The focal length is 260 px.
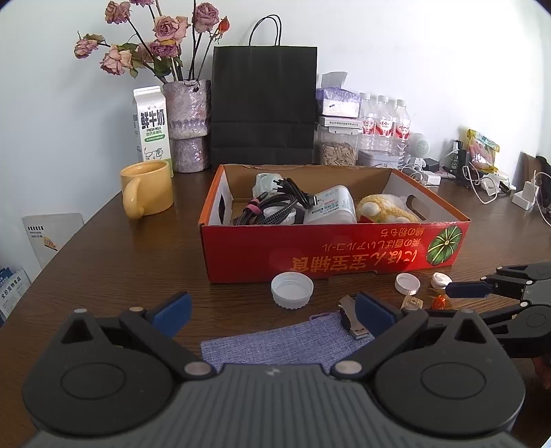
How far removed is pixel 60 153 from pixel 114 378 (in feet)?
3.245

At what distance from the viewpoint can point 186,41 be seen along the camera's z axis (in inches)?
21.04

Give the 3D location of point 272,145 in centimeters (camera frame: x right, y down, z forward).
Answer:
(-0.3, -20.8, 60.9)

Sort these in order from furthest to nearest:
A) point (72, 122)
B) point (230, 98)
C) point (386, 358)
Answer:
point (72, 122), point (230, 98), point (386, 358)

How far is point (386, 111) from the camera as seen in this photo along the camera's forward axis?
653 mm

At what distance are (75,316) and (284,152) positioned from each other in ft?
1.966

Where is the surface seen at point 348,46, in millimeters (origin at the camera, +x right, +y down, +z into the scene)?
(215, -530, 579)

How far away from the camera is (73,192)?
72.5 centimetres

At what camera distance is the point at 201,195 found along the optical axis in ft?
1.620

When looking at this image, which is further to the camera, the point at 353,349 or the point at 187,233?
the point at 187,233

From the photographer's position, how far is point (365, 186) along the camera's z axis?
0.467 meters

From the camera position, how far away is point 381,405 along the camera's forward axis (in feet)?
0.143

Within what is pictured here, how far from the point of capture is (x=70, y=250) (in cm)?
30.7

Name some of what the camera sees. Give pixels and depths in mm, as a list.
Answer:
- yellow mug [146, 188]: 386 mm
- red cardboard box [344, 253]: 259 mm
- black paper bag [263, 103]: 564 mm
- milk carton [152, 124]: 509 mm
- purple pouch [276, 345]: 196 mm

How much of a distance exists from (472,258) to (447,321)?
1.099 feet

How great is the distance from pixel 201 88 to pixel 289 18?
1.086ft

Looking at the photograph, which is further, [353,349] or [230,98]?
[230,98]

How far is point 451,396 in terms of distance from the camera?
3.9cm
